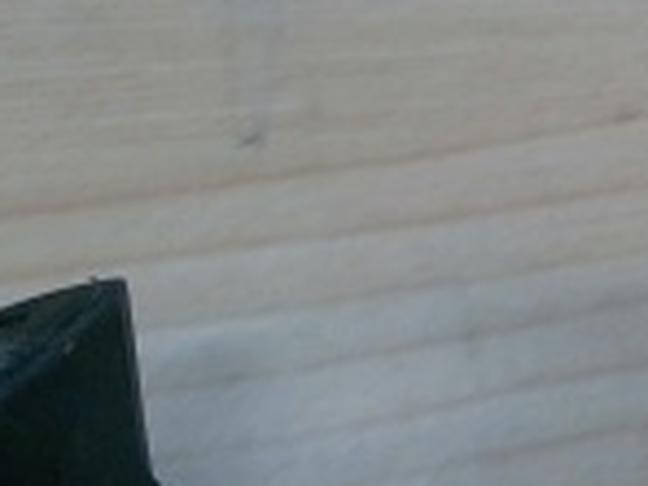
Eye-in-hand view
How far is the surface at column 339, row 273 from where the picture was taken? 0.128 meters
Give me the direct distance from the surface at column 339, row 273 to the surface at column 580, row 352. 0.034 meters
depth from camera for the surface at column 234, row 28 0.156 meters
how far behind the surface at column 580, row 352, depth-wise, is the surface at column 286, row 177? 0.022 meters
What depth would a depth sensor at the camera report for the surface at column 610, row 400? 0.112 meters
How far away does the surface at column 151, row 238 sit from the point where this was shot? 0.135 meters
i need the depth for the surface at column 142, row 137 0.145 meters
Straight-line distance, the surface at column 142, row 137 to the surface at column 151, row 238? 0.018 meters
